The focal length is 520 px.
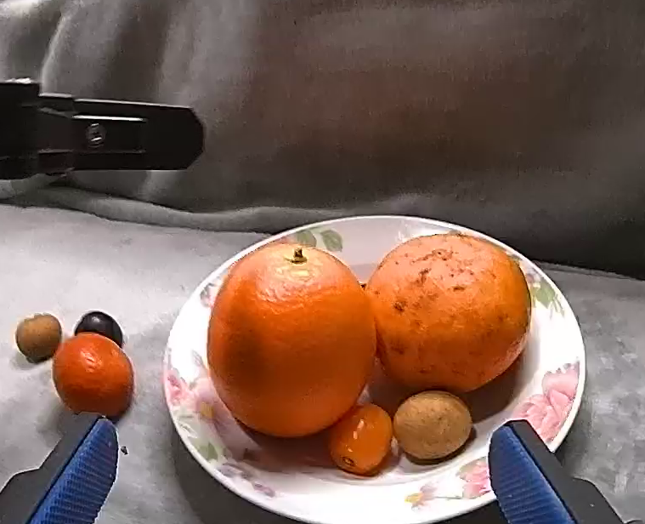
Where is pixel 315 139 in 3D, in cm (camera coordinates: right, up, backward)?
(-0.4, 7.1, -29.9)

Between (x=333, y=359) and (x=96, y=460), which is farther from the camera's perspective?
(x=333, y=359)

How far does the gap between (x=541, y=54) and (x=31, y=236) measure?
1.225 feet

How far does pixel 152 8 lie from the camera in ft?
0.934

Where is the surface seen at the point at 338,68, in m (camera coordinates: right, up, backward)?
(0.009, 0.103, -0.267)

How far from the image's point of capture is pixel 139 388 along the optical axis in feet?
0.783

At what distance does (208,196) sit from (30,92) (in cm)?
27.4

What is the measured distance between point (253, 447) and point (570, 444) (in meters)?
0.130

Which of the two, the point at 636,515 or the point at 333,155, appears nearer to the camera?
the point at 636,515

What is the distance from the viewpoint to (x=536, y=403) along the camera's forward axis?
187 millimetres

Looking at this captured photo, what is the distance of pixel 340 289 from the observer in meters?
0.179

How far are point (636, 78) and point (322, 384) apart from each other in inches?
8.31

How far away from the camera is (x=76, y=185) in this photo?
40.2 cm

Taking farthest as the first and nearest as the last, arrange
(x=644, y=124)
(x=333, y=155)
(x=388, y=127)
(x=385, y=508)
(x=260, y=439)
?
(x=333, y=155), (x=388, y=127), (x=644, y=124), (x=260, y=439), (x=385, y=508)

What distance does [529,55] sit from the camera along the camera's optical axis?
0.233m

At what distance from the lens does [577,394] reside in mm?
177

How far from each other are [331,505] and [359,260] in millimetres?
145

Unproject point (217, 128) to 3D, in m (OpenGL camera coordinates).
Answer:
(-0.064, 0.082, -0.312)

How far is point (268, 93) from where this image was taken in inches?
11.21

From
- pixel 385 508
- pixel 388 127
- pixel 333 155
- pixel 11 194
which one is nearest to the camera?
pixel 385 508

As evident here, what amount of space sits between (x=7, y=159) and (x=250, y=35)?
207 millimetres

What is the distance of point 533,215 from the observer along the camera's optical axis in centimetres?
28.3

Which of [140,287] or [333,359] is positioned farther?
[140,287]
